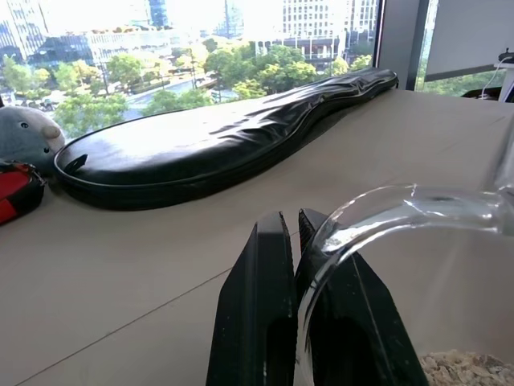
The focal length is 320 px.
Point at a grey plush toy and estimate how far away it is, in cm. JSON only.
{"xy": [30, 137], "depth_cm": 29.4}
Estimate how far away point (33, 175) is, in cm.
27.4
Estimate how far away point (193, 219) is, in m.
0.240
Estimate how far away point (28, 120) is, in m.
0.294
